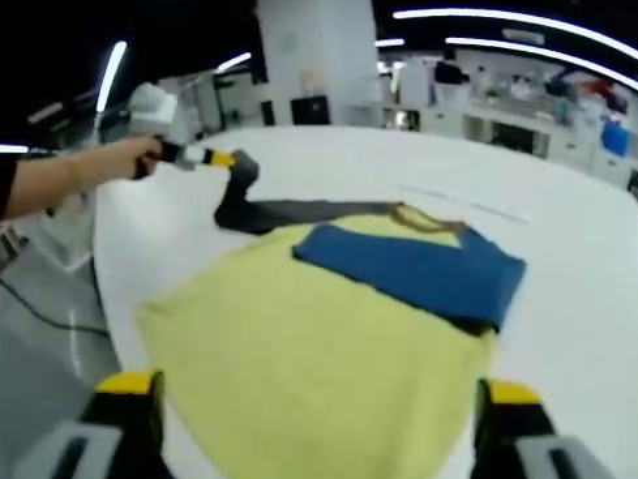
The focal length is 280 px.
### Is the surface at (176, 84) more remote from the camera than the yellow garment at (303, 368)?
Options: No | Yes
Yes

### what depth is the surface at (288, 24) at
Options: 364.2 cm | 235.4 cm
235.4 cm

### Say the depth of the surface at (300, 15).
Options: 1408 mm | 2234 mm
2234 mm

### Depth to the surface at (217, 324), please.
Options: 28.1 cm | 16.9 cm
28.1 cm

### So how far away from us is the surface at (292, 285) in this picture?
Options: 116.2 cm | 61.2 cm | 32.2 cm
32.2 cm

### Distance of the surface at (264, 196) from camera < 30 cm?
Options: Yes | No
No

